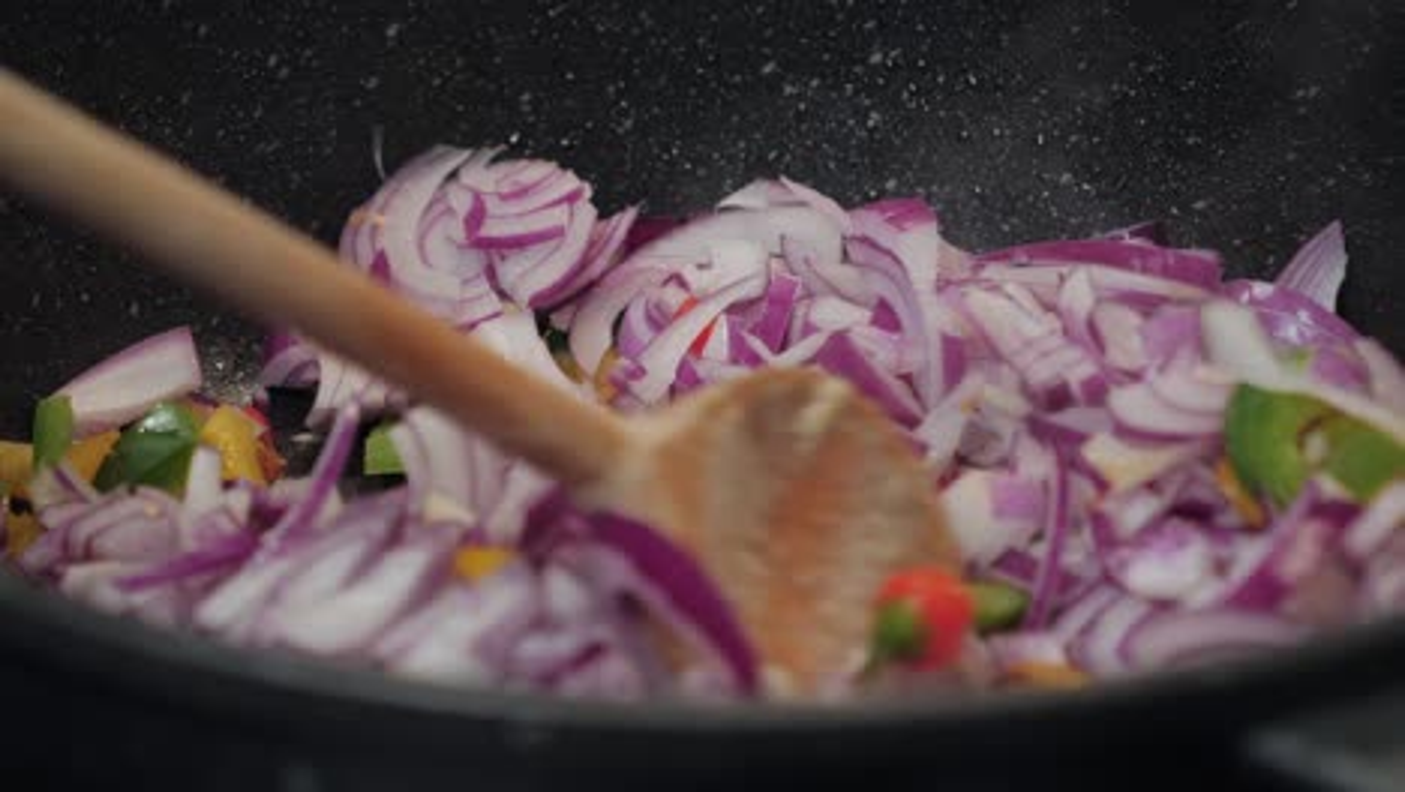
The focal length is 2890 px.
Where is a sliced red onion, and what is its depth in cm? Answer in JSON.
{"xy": [1118, 256], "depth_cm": 63.9}
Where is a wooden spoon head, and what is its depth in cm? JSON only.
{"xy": [788, 508], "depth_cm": 52.6}
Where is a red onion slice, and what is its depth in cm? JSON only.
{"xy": [133, 382], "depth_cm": 62.6}
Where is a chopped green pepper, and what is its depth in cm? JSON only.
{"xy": [1271, 439], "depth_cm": 55.9}
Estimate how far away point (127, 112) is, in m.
0.638
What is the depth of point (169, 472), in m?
0.599
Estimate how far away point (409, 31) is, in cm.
66.3
